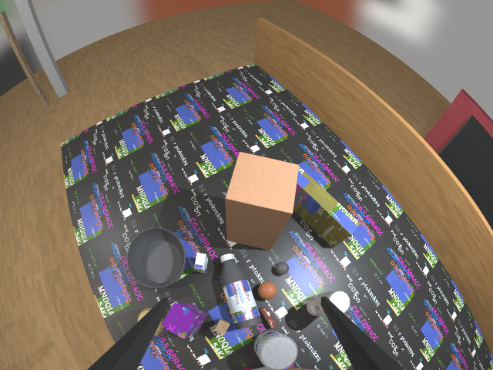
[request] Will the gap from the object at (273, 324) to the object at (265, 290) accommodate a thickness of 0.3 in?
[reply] yes
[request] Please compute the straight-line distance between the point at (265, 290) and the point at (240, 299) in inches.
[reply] 2.4
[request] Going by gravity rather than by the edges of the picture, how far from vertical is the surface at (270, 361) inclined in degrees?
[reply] 90
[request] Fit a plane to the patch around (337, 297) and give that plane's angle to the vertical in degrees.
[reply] 89
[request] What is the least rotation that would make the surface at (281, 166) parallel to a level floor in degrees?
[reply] 0
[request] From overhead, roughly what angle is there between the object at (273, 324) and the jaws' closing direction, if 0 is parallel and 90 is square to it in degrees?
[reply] 60
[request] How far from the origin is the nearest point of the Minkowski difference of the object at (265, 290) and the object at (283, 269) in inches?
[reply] 1.1
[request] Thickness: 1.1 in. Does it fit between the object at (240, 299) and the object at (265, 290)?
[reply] no
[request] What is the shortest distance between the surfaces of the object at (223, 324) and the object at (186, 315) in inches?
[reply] 1.3
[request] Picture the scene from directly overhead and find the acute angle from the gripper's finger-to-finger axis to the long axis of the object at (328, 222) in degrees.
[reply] 48
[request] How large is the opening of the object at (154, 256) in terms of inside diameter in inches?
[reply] 5.5
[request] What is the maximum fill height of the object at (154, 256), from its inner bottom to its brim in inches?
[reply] 2.0
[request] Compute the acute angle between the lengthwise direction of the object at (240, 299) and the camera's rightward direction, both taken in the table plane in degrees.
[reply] 72
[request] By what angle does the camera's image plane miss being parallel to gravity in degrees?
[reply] 60
